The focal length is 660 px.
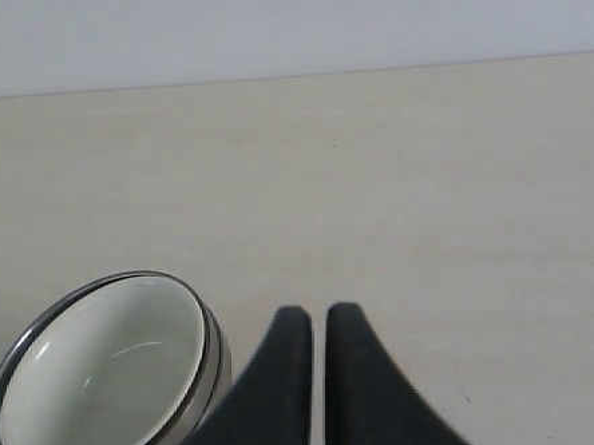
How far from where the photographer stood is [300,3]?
628 millimetres

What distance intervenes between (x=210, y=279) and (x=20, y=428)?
179 millimetres

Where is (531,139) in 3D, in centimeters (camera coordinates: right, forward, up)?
(19.4, 53.7, 6.9)

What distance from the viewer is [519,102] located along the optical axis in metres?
0.573

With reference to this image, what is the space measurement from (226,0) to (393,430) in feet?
2.049

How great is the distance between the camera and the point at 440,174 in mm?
538

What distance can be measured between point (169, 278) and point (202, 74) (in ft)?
1.222

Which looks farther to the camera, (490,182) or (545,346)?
(490,182)

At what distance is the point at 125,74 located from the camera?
75.9 cm

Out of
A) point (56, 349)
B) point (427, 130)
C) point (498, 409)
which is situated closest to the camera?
point (498, 409)

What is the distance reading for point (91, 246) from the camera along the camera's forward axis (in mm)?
601

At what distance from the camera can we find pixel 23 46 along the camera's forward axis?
0.764m

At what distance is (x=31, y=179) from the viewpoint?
0.704m

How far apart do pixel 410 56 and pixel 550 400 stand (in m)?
0.373

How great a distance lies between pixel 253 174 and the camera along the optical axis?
23.94 inches

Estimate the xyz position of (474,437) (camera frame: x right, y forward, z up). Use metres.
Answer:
(0.101, 0.384, -0.122)

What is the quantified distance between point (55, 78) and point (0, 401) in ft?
1.647

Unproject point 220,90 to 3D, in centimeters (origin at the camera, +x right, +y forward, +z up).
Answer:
(-8.6, 73.2, 14.8)

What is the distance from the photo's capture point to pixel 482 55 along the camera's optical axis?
62.3 centimetres

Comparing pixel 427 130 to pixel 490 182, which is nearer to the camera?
pixel 490 182

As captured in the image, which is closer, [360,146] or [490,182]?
[490,182]

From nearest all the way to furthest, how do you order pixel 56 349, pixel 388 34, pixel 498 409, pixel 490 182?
pixel 498 409 < pixel 56 349 < pixel 490 182 < pixel 388 34

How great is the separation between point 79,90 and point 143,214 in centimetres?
26.8
